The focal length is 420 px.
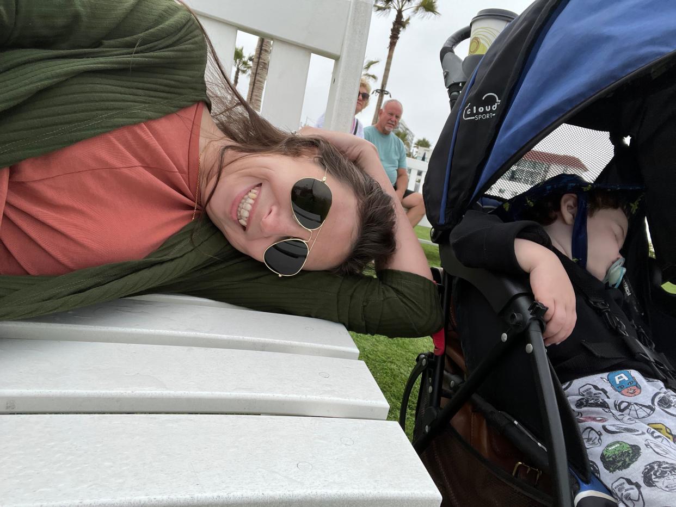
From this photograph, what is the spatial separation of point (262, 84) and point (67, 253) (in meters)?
6.23

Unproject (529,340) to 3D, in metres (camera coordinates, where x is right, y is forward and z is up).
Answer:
(0.41, 0.91, -0.19)

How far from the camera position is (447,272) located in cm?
144

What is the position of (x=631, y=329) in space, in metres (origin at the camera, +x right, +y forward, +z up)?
(0.96, 1.37, -0.25)

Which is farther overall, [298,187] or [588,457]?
[298,187]

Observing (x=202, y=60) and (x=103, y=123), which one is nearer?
(x=103, y=123)

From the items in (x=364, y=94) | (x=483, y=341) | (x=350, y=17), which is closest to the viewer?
(x=483, y=341)

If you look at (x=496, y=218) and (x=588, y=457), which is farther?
(x=496, y=218)

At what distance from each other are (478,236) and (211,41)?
5.37ft

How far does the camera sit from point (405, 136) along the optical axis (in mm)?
39875

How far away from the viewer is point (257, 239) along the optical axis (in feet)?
4.25

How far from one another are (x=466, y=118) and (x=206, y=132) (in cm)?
85

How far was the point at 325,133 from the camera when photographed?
1.70 metres

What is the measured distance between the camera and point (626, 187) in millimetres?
1544

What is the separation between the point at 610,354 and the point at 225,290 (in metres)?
1.16

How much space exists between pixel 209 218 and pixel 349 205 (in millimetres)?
480

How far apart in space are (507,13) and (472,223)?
1022 mm

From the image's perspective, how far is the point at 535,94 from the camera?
1.10 meters

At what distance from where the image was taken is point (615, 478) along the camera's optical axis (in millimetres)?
945

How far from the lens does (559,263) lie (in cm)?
108

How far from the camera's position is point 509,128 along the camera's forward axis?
45.1 inches

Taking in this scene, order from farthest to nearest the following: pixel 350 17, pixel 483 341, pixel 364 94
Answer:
pixel 364 94 > pixel 350 17 > pixel 483 341

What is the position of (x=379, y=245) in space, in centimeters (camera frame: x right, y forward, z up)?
(14, 148, 3)
